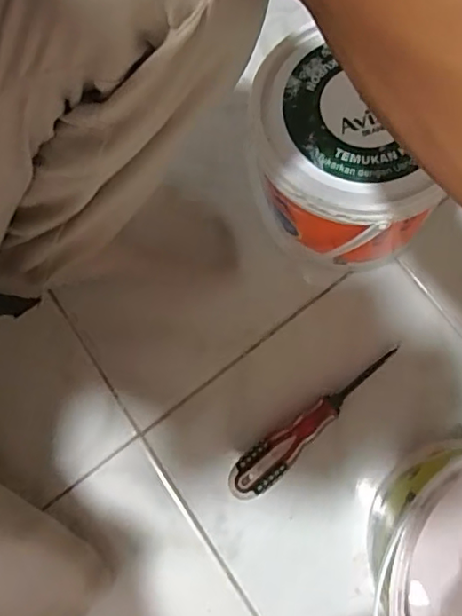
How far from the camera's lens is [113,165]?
306mm

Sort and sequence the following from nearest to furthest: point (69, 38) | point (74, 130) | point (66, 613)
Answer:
point (69, 38) < point (74, 130) < point (66, 613)

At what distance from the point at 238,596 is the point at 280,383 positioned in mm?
179

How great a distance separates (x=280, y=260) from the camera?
22.71 inches

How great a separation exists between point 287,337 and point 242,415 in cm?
8.3

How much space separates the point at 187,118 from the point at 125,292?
0.292 m

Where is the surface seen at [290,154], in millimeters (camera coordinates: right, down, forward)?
(44, -114, 400)

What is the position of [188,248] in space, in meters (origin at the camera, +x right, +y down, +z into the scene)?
(-0.040, -0.065, 0.581)

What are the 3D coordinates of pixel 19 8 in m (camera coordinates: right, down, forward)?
(-0.078, -0.113, 0.208)

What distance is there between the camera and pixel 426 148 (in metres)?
0.178

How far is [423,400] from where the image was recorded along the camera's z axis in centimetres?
53.4

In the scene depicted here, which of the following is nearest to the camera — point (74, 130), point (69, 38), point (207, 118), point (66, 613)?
point (69, 38)

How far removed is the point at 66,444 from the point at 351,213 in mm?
352

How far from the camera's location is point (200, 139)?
2.065ft

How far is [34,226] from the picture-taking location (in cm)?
43.1

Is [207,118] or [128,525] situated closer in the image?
[128,525]

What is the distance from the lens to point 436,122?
165 millimetres

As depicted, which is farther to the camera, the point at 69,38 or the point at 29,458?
the point at 29,458

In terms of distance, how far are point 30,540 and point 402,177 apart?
442 mm

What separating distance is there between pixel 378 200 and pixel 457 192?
21.4 centimetres

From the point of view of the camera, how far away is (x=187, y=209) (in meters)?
0.588

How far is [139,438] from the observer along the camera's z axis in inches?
22.77
